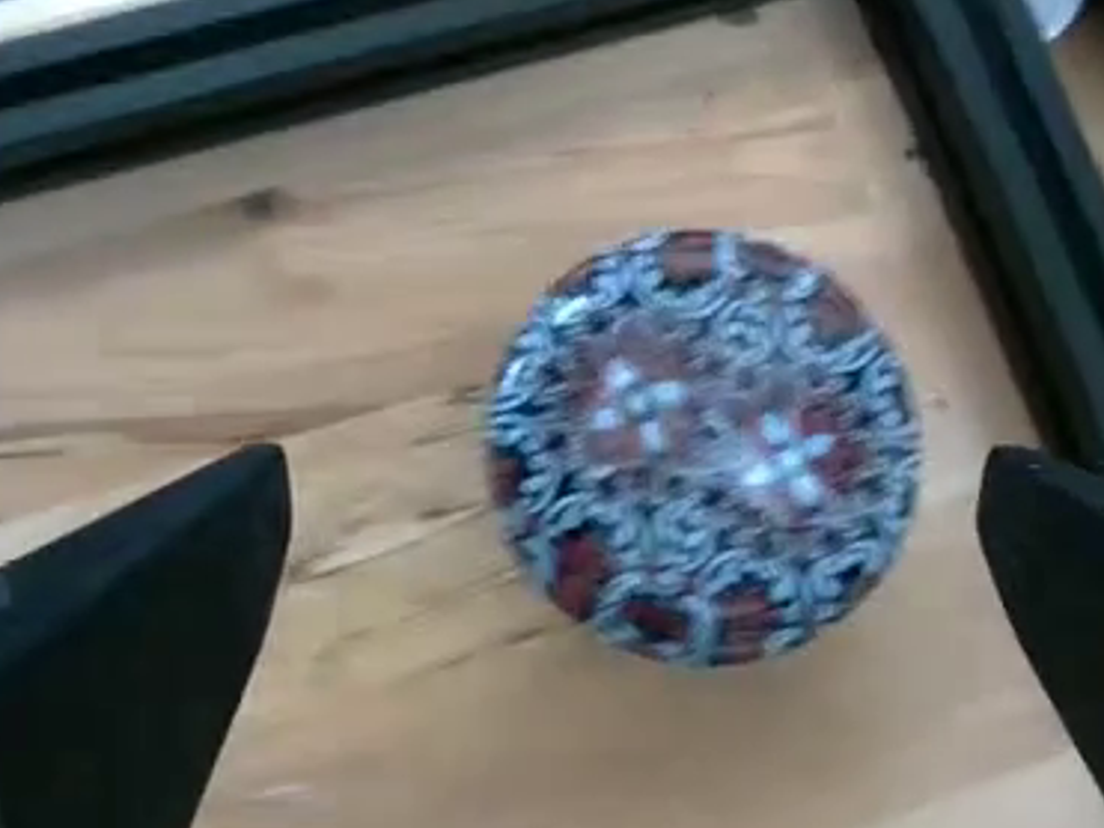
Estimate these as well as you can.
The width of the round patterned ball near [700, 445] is 6 cm.
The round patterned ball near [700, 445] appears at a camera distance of 13 cm.
